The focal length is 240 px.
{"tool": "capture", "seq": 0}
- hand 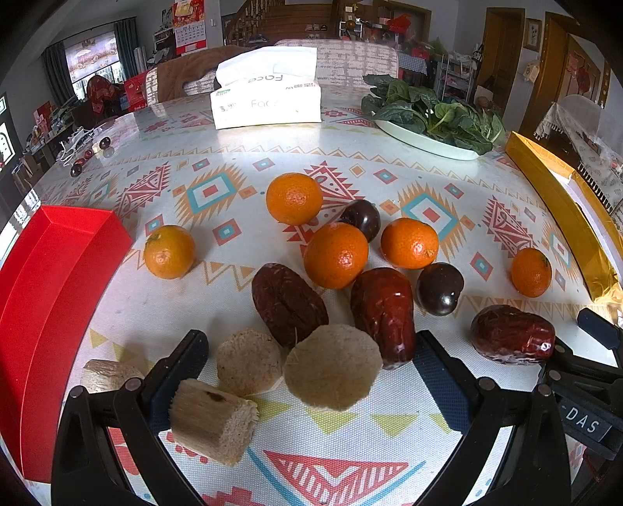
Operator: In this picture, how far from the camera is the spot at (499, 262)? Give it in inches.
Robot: 5.6 inches
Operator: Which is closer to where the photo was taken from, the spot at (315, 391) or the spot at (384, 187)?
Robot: The spot at (315, 391)
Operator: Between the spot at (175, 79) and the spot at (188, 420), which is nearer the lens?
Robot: The spot at (188, 420)
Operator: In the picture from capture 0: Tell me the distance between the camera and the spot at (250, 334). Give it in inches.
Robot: 3.8 inches
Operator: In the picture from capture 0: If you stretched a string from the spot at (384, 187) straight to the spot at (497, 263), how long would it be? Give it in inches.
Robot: 4.4 inches
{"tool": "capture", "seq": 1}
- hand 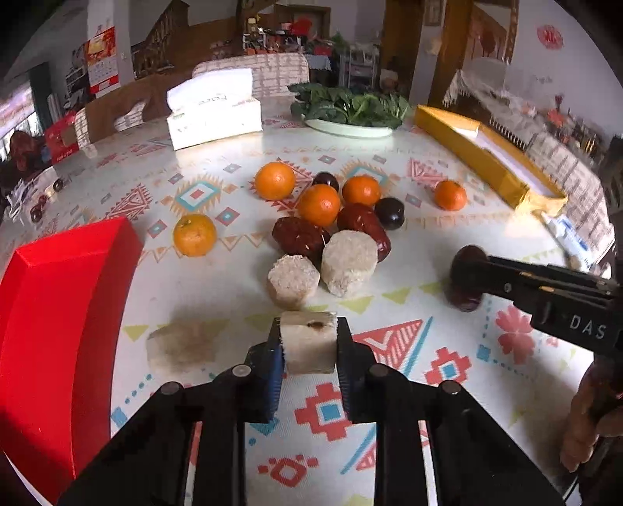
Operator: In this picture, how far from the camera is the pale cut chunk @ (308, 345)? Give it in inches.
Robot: 4.1 inches
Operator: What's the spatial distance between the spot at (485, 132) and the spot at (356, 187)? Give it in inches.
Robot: 21.3 inches
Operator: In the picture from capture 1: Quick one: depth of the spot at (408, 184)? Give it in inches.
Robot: 9.8 inches
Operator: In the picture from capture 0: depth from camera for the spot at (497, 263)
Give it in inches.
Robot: 5.6 inches
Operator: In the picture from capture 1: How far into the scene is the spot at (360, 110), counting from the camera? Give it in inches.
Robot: 11.8 inches
